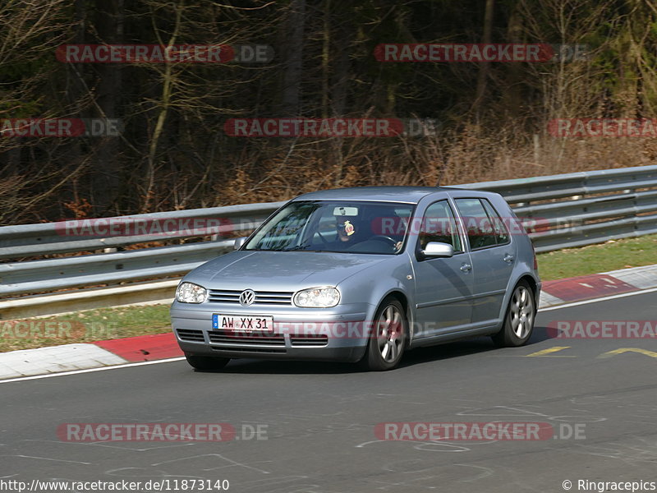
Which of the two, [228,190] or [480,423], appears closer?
[480,423]

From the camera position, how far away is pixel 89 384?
62.3 ft

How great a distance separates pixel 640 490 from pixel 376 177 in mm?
31773

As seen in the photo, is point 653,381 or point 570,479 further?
point 653,381

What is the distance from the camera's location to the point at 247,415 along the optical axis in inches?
626

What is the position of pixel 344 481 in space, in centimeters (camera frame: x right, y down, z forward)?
(9, 127, 1227)

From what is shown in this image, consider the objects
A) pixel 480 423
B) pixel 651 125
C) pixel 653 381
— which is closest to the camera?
pixel 480 423

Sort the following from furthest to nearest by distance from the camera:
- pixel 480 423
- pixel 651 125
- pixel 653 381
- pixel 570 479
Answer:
pixel 651 125, pixel 653 381, pixel 480 423, pixel 570 479

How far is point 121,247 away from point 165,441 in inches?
502

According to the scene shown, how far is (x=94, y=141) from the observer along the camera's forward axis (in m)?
41.2

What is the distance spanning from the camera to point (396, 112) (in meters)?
58.1

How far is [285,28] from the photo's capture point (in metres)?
46.9

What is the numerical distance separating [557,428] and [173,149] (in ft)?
93.7

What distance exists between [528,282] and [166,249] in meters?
5.50

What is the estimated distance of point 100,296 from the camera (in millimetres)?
25844

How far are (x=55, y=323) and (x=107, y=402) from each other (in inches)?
279

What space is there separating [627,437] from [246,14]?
3058 centimetres

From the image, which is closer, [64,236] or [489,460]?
[489,460]

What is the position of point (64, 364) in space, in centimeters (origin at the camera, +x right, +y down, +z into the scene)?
(-243, 108, 2081)

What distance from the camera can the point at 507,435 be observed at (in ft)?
47.5

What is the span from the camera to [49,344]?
22.3 meters

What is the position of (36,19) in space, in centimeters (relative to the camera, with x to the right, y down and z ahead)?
(-437, -340, 3381)

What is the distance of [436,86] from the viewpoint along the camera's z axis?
59.8 m
